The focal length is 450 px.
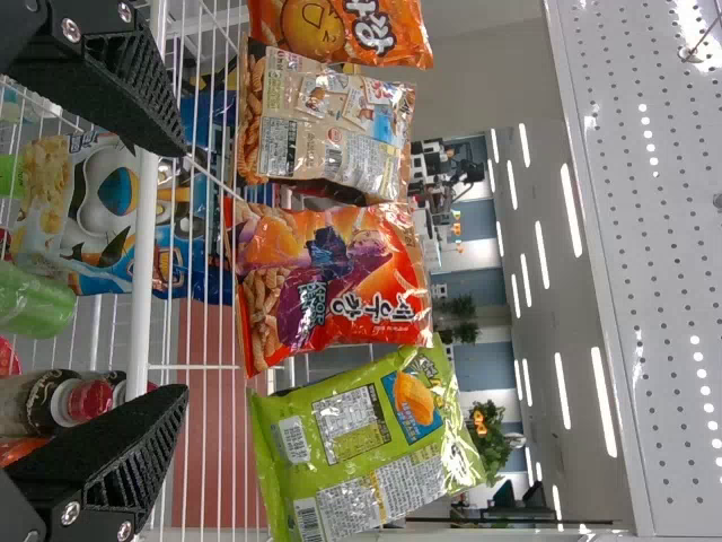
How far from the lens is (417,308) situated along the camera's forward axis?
1.557 ft

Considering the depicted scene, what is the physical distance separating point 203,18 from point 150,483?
2.357 feet

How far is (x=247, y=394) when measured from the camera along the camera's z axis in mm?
421

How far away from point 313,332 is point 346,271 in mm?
69

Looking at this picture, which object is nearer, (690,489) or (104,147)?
(690,489)

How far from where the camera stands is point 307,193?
49.8cm

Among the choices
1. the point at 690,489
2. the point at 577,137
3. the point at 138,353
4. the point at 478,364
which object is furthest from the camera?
the point at 478,364

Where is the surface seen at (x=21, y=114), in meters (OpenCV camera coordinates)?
(-0.481, -0.216, 0.616)

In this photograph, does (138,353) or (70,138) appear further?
(70,138)

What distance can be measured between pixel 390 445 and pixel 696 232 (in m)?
0.37

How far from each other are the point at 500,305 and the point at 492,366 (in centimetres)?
97.3

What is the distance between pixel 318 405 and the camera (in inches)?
16.13

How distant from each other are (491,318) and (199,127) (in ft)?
23.02

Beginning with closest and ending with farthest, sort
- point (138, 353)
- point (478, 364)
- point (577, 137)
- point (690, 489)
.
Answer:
point (138, 353)
point (690, 489)
point (577, 137)
point (478, 364)

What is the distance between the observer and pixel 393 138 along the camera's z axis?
0.52 meters

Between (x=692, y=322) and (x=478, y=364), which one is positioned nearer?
(x=692, y=322)

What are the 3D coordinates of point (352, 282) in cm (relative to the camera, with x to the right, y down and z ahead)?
(-1.3, 1.4, 44.0)

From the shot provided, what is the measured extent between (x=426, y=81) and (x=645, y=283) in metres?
1.81

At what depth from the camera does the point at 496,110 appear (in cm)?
211.0

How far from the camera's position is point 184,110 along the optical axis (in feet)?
1.70

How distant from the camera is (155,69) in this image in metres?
0.13

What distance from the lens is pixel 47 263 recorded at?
47.7cm

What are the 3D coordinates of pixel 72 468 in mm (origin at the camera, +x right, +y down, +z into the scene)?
(-56, 38, 83)
